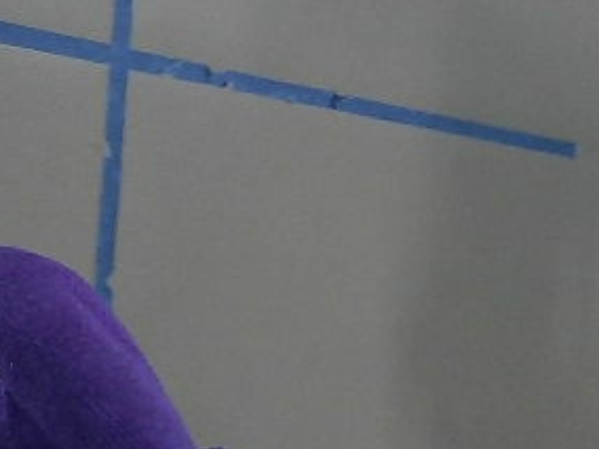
The photo places the spot at pixel 148,104 at a depth of 45 cm.
In this photo, of the spot at pixel 138,38 and the spot at pixel 505,98, the more distant one is the spot at pixel 505,98.
Relative to the camera, the spot at pixel 382,17 sits at a depth of 55 cm.
